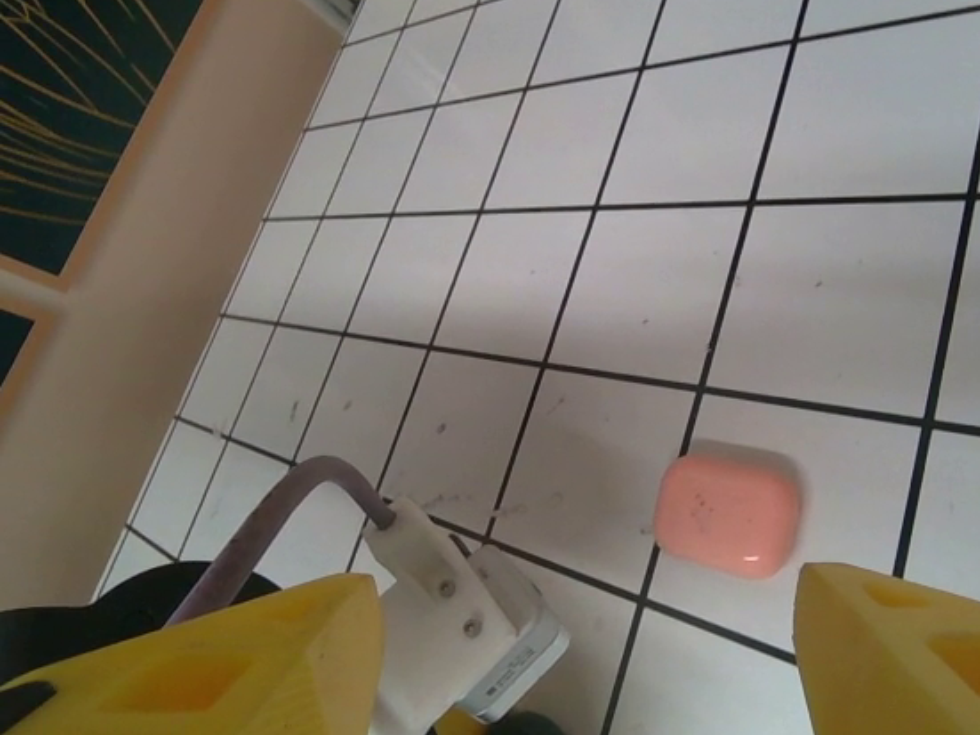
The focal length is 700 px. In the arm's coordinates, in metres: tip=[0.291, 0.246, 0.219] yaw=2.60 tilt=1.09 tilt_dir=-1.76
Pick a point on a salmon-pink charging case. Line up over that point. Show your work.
Salmon-pink charging case: at (728, 513)
Spot straight below the gripper: (917, 690)
Offset right in the picture ≈ -0.052 m
Offset up in the picture ≈ 0.067 m
Picture right, in the arm's axes = (cos(yaw), sin(yaw)) = (cos(2.60), sin(2.60)) = (-0.857, 0.516)
Picture up, in the arm's axes = (-sin(yaw), cos(yaw)) = (-0.516, -0.857)
Move = offset right * picture right + offset up * picture up = -0.052 * (-0.857, 0.516) + 0.067 * (-0.516, -0.857) = (0.010, -0.084) m
Goal = tip + move = (0.291, 0.246) + (0.010, -0.084) = (0.301, 0.162) m
Distance to move = sqrt(0.010^2 + (-0.084)^2) = 0.085 m
Already lined up (within 0.02 m)? 0.085 >= 0.02, so no
